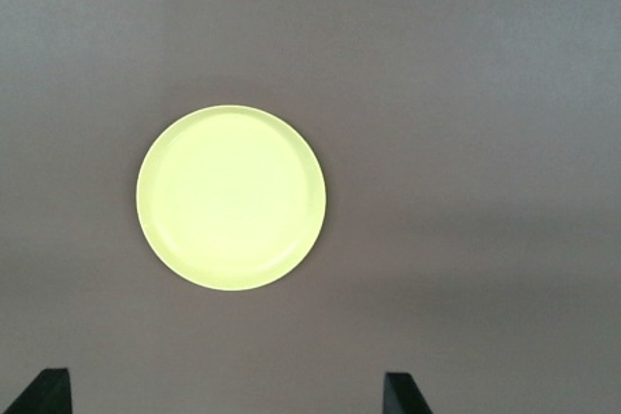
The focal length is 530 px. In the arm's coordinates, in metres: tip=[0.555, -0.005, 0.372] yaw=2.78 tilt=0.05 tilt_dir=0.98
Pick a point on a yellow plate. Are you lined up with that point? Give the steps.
Yellow plate: at (232, 199)
Spot straight below the gripper: (257, 191)
Offset right in the picture: about -0.026 m
Offset up in the picture: about -0.007 m
Picture right, in the arm's axes = (cos(yaw), sin(yaw)) = (cos(2.78), sin(2.78)) = (-0.935, 0.354)
Picture up, in the arm's axes = (-sin(yaw), cos(yaw)) = (-0.354, -0.935)
Move = offset right * picture right + offset up * picture up = -0.026 * (-0.935, 0.354) + (-0.007) * (-0.354, -0.935) = (0.027, -0.003) m
New position = tip + move = (0.555, -0.005) + (0.027, -0.003) = (0.582, -0.008) m
Length of the move = sqrt(0.027^2 + (-0.003)^2) = 0.027 m
Lined up (within 0.02 m)? 0.027 >= 0.02, so no
